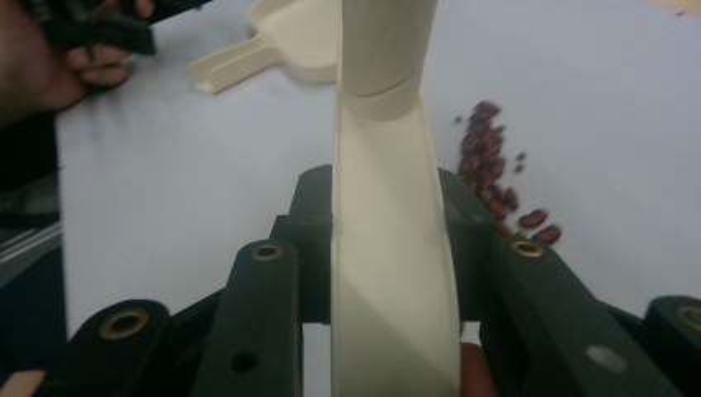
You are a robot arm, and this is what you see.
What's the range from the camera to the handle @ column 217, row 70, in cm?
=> roughly 32 centimetres
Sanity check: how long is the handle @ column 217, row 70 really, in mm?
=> roughly 86 millimetres
